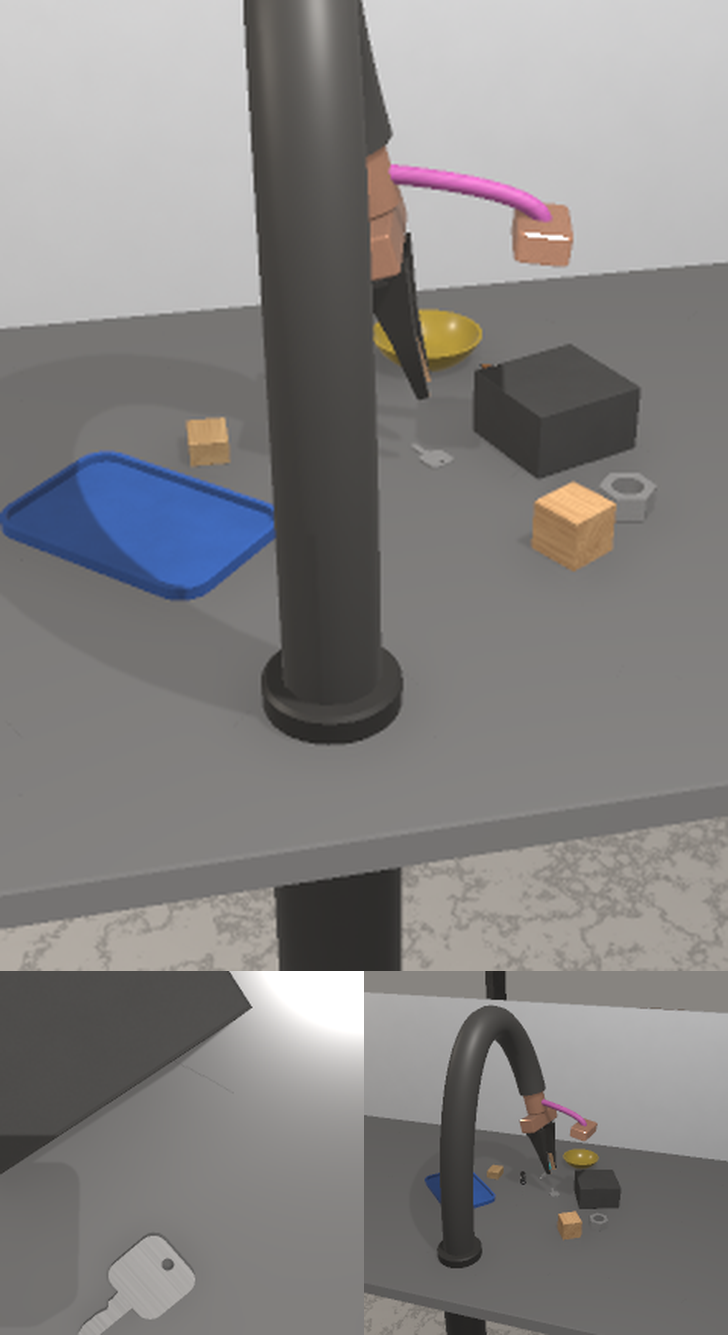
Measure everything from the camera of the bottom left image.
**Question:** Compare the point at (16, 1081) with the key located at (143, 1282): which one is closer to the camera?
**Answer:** point at (16, 1081)

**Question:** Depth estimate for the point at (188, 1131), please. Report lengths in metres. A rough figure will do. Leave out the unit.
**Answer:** 0.19

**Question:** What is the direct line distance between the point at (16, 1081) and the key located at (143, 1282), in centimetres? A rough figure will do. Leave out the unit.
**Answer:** 9

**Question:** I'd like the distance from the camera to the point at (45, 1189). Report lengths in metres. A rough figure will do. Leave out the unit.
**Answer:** 0.20

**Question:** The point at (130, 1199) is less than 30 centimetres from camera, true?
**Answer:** Yep

